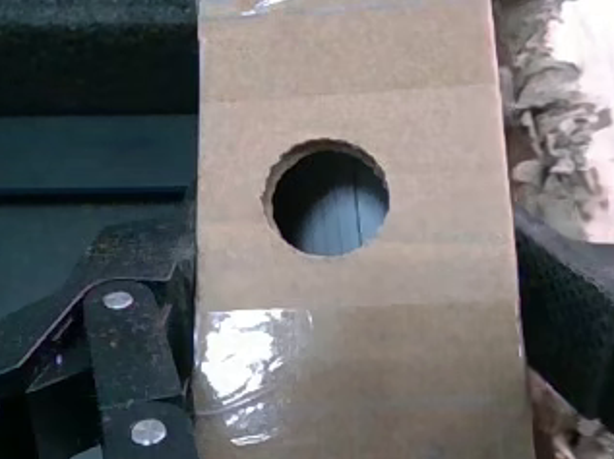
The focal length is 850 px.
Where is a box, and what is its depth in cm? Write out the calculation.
Pixel: (365, 436)
Opposite edges: (199, 175), (502, 153)
Apparent span = sqrt((502 - 199)^2 + (175 - 153)^2) = 304 px
Actual span ≈ 4.7 cm
Depth = focal length * actual span / apparent span = 850 * 4.7 / 304 = 13.1 cm
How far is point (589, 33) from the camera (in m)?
1.292
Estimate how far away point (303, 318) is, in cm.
12.5
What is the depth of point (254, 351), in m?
0.124
